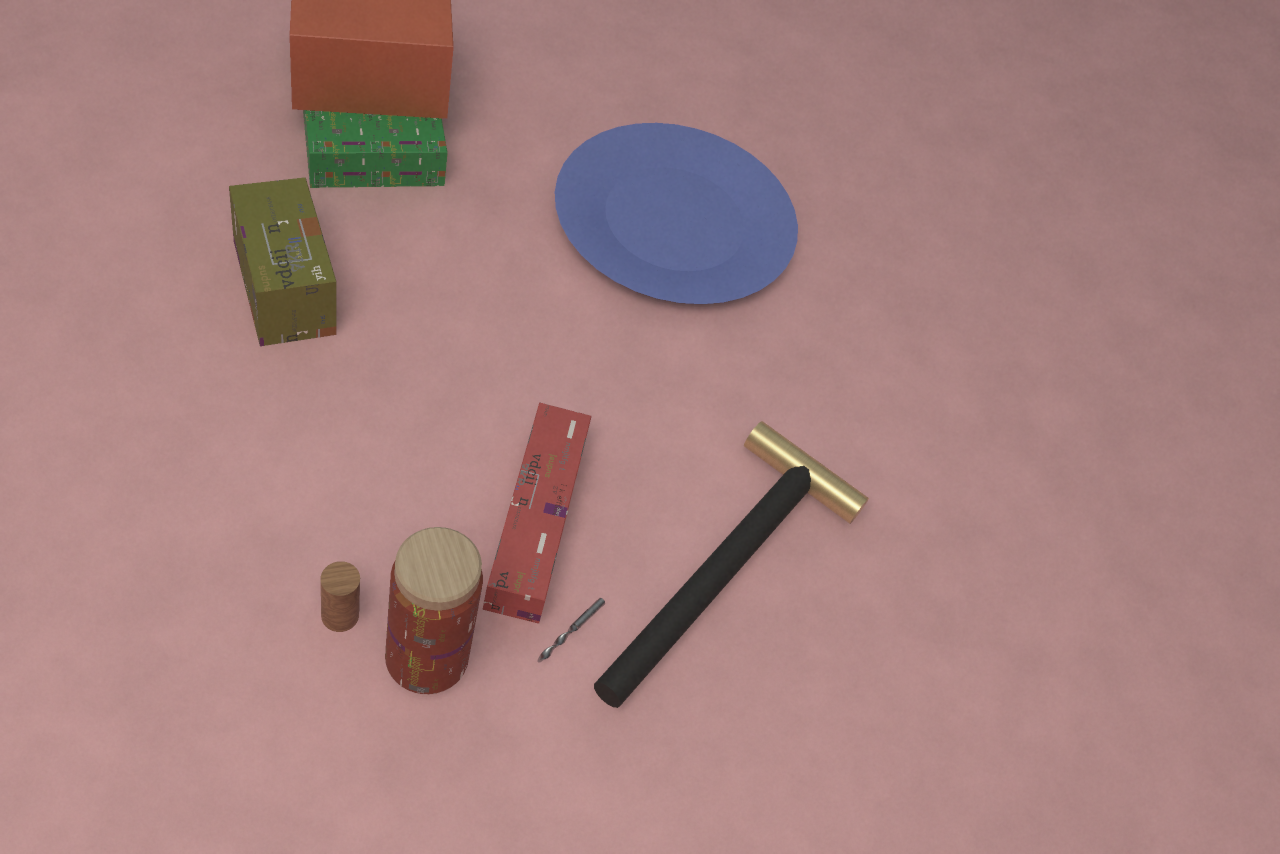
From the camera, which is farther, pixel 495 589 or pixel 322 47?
pixel 322 47

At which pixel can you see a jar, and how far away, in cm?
[432,609], 85.1 cm

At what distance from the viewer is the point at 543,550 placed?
39.31 inches

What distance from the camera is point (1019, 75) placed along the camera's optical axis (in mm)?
1514

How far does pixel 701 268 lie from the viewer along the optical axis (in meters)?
1.243

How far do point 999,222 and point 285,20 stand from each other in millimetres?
751

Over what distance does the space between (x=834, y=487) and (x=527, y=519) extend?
0.856ft

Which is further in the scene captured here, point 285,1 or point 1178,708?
point 285,1

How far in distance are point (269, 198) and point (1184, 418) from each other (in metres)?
0.850

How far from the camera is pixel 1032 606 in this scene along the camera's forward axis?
1097 millimetres

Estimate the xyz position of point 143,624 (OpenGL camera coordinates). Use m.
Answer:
(-0.353, -0.140, -0.948)

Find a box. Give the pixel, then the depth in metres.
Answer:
[283,261], 1.072 metres

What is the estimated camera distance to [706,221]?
128.0 centimetres

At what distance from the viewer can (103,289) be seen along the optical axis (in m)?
1.109

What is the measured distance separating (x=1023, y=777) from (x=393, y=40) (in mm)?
799

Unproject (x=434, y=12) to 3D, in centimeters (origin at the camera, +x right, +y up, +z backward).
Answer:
(-18.4, 37.0, -119.2)

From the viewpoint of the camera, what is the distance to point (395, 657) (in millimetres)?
923

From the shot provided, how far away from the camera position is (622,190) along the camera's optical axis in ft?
4.211

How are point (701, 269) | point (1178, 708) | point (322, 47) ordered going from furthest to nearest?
point (701, 269) > point (322, 47) > point (1178, 708)
